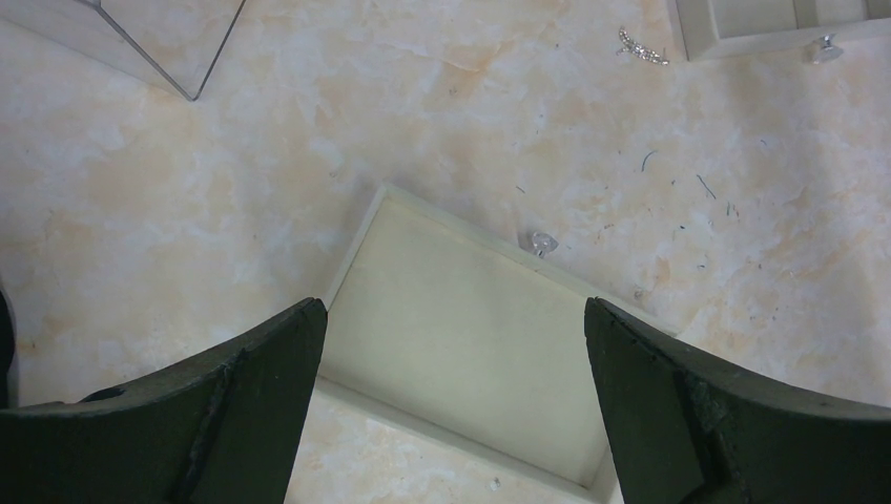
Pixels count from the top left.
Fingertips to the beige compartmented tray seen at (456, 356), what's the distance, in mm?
approx. 166mm
